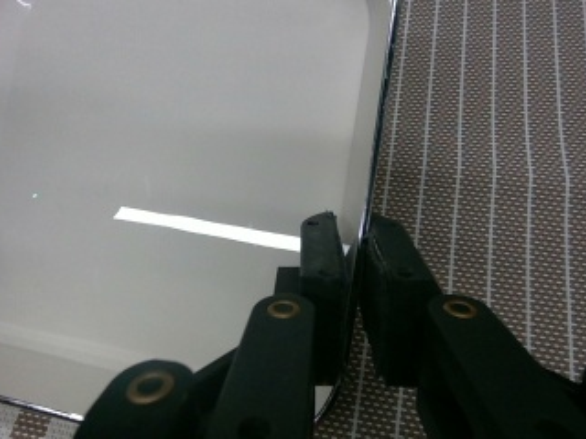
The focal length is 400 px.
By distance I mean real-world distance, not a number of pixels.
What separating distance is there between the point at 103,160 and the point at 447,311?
119 mm

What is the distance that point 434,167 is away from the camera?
0.155m

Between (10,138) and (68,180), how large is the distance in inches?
1.15

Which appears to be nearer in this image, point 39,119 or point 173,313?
point 173,313

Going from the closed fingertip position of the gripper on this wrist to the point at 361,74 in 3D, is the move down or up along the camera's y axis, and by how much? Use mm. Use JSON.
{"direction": "up", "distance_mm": 55}

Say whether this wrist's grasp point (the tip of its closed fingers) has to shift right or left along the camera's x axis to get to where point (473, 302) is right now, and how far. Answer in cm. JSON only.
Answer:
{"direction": "right", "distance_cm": 1.8}

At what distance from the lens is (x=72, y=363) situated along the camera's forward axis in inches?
4.74

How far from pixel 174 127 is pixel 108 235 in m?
0.041

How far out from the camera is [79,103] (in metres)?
0.145

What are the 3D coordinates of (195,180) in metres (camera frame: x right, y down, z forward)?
(-0.031, -0.013, 0.128)

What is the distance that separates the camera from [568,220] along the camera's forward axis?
0.463 ft

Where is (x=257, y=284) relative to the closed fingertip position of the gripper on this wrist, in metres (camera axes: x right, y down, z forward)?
(-0.024, 0.010, 0.002)

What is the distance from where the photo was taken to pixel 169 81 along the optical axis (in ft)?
0.463

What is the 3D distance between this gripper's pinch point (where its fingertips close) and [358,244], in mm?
20

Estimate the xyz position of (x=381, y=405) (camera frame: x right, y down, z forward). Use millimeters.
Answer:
(29, 60, 126)

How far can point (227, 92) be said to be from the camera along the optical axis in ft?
0.443

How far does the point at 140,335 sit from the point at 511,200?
13.8 cm

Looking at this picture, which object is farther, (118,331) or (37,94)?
(37,94)

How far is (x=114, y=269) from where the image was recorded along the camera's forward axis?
0.127 metres

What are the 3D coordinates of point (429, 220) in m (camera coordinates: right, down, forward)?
(0.051, 0.000, 0.147)

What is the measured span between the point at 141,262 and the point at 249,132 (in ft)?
0.174

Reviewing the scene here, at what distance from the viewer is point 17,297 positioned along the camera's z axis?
129 mm

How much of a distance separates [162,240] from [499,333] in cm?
9.9

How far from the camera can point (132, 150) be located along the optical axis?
0.136 m

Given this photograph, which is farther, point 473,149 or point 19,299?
point 473,149
